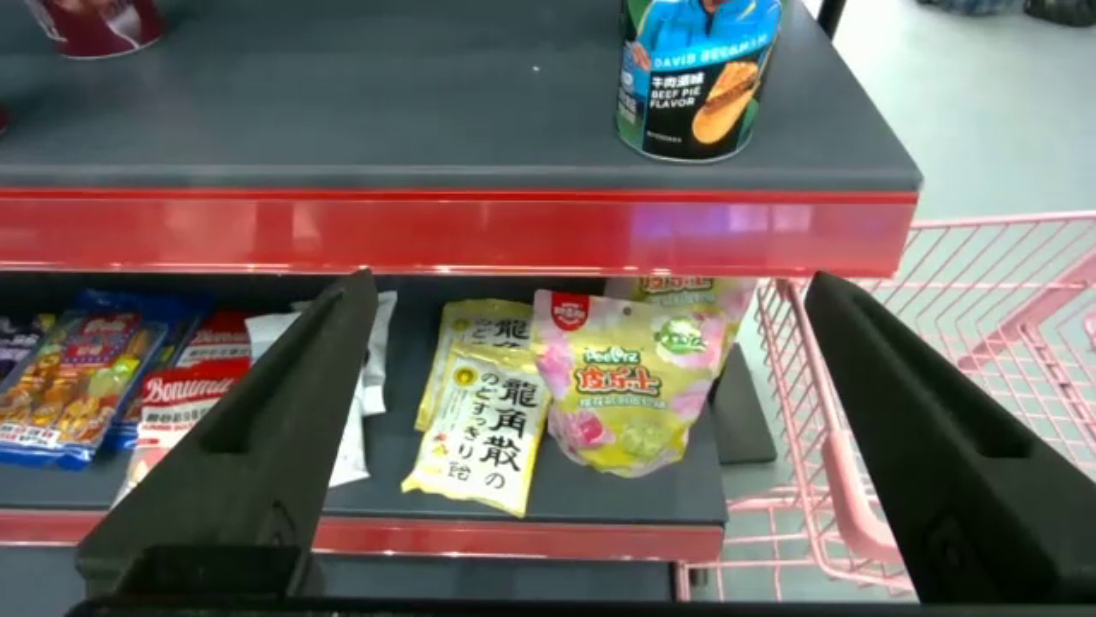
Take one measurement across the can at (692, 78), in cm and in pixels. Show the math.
True size: about 5.8 cm
Opposite edges: (621, 74), (761, 82)
Size in the image = sqrt((761 - 621)^2 + (82 - 74)^2) = 140 px
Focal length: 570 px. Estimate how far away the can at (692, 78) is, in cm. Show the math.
Depth = focal length * true size / size in the image = 570 * 5.8 / 140 = 23.6 cm
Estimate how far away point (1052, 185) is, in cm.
181.3
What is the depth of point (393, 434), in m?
0.634
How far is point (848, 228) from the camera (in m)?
0.252
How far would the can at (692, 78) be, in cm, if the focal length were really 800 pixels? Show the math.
Depth = focal length * true size / size in the image = 800 * 5.8 / 140 = 33.1 cm
